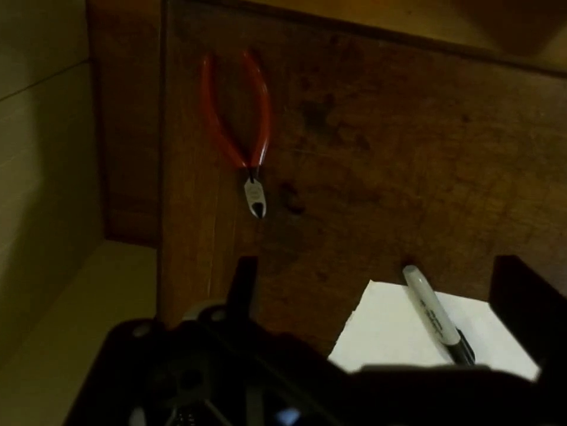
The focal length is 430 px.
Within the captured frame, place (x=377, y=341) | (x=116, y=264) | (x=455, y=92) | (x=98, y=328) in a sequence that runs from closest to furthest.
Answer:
1. (x=455, y=92)
2. (x=377, y=341)
3. (x=98, y=328)
4. (x=116, y=264)

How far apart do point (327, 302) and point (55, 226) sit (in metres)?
0.846

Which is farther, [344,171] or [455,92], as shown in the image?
[344,171]

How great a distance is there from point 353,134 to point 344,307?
165 mm

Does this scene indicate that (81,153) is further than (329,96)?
Yes

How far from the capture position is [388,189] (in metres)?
0.331

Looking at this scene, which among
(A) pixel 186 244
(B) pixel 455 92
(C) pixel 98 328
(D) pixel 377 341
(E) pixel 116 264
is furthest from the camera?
(E) pixel 116 264

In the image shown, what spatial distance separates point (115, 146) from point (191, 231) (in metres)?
0.932

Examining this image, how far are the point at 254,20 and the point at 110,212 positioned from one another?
1.144m

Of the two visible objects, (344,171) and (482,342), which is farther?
(482,342)

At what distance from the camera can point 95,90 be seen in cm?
110.6

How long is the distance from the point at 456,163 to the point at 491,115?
40 mm

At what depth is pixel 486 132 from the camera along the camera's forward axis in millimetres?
303

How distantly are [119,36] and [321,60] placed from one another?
3.022 feet

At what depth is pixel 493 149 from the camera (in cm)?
30.8

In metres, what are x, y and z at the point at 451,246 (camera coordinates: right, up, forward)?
(0.138, -0.027, 0.350)

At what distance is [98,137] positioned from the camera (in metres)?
1.164

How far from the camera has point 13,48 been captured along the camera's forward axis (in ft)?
2.617

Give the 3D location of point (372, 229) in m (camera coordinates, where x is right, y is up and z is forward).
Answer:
(0.072, -0.013, 0.350)

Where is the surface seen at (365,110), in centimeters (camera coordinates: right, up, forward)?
(5.8, 7.2, 30.4)

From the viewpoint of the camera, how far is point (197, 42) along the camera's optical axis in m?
0.293

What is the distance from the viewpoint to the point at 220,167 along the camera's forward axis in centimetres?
33.5

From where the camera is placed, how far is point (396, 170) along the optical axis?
0.323m
